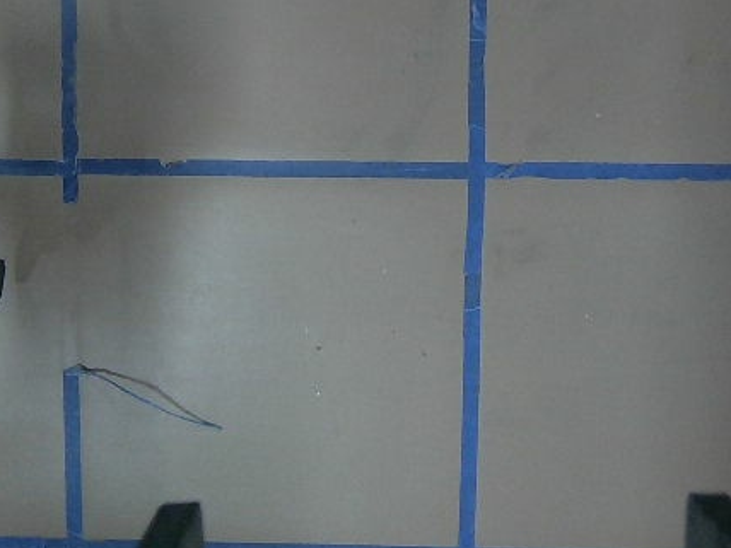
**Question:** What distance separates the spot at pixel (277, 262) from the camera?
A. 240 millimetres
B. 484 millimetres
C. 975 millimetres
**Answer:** B. 484 millimetres

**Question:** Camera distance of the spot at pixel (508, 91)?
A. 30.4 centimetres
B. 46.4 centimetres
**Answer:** B. 46.4 centimetres

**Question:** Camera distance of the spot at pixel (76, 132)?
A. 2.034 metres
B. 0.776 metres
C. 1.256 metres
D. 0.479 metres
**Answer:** D. 0.479 metres

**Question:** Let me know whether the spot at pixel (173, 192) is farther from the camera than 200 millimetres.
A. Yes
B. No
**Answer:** A. Yes

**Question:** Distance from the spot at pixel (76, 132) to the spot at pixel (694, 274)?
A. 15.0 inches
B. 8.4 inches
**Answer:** A. 15.0 inches

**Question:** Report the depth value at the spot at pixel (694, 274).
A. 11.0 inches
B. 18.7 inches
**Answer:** B. 18.7 inches

